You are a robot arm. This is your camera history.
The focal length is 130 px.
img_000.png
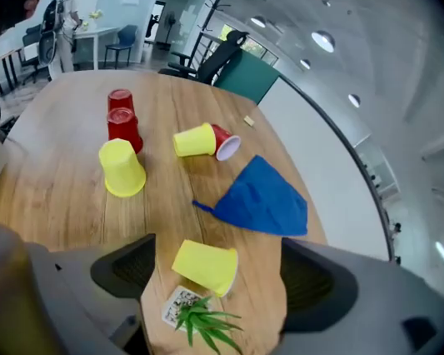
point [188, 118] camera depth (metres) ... 0.346
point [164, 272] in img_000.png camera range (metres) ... 0.153
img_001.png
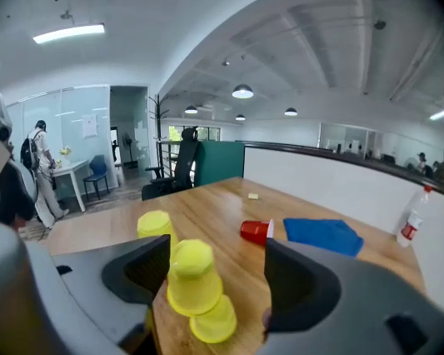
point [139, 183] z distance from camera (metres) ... 2.802
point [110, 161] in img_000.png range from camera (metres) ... 0.123
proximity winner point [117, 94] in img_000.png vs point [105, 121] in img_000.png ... point [117, 94] in img_000.png
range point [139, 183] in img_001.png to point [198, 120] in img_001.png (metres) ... 3.816
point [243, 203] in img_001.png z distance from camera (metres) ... 0.518
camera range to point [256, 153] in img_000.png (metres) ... 0.407
